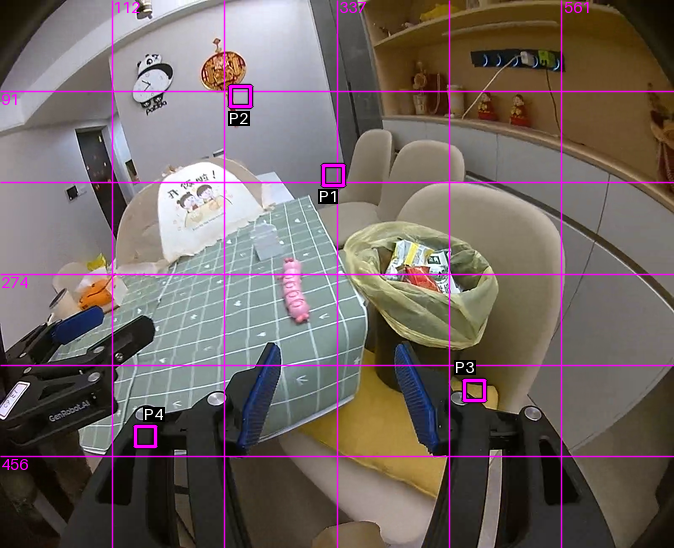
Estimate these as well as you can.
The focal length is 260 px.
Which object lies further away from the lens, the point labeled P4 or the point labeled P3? the point labeled P3
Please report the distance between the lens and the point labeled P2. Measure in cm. approximately 165.0 centimetres
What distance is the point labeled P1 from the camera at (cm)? approximately 232.1 centimetres
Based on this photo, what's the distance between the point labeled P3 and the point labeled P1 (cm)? approximately 225.1 centimetres
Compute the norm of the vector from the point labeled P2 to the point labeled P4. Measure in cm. approximately 237.5 centimetres
